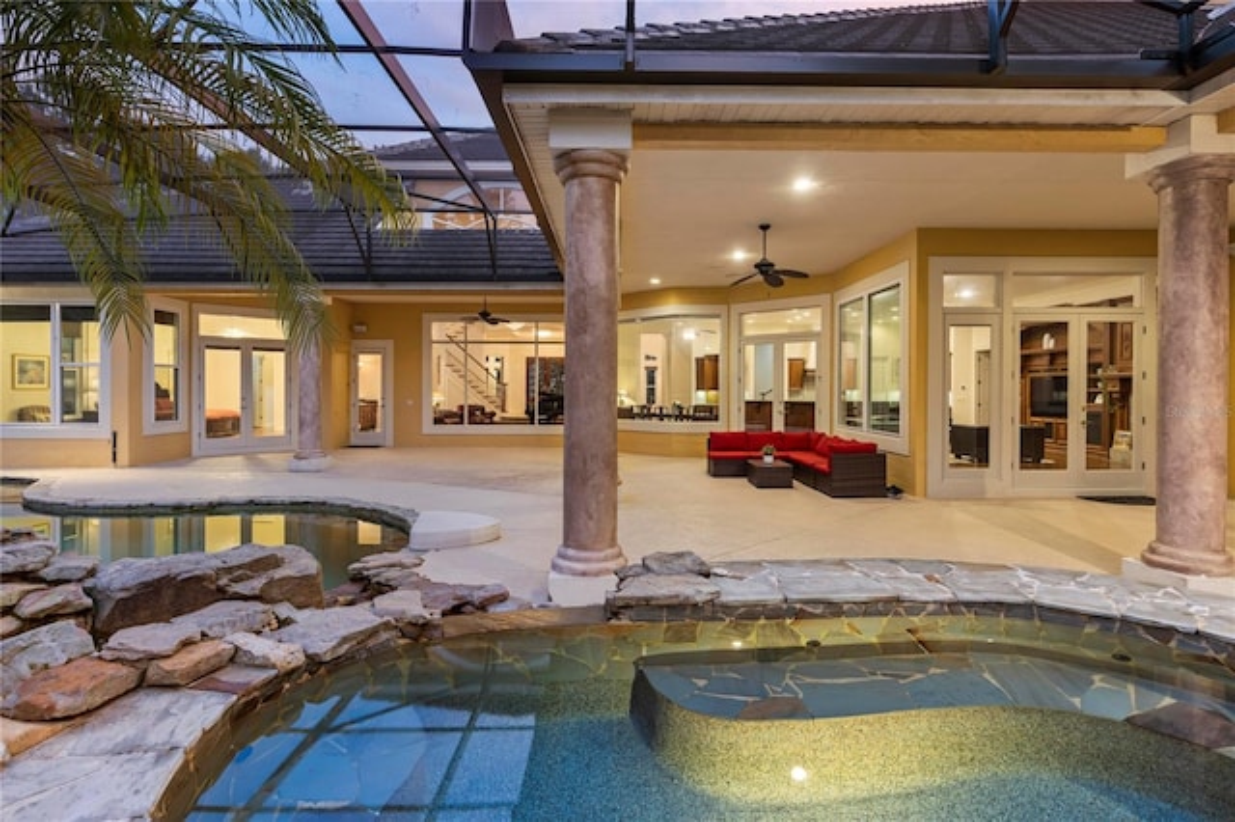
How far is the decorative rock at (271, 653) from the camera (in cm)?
318.2
